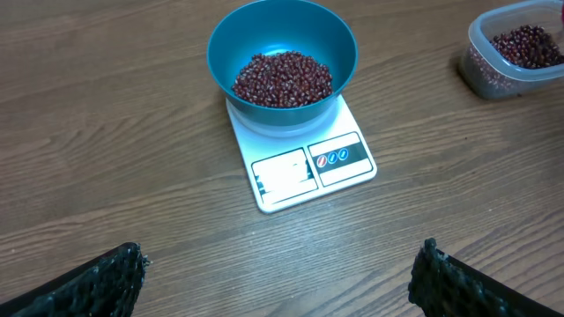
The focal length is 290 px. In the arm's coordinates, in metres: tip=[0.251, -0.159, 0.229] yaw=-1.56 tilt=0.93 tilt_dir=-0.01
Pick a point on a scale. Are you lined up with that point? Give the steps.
Scale: pixel (305, 167)
Spot straight below the gripper: (276, 290)
Gap right in the picture: about 0.032 m
Gap up in the picture: about 0.136 m
Picture right, in the arm's axes = (cos(yaw), sin(yaw)) = (cos(-1.56), sin(-1.56)) = (0.011, -1.000)
Picture up, in the arm's axes = (-sin(yaw), cos(yaw)) = (1.000, 0.011)
Move = gap right * picture right + gap up * picture up = 0.032 * (0.011, -1.000) + 0.136 * (1.000, 0.011) = (0.136, -0.031) m
Target = tip + move = (0.251, -0.159) + (0.136, -0.031) = (0.387, -0.190) m
Length of the move = sqrt(0.136^2 + (-0.031)^2) = 0.139 m
Lined up (within 0.02 m)? 0.139 >= 0.02, so no
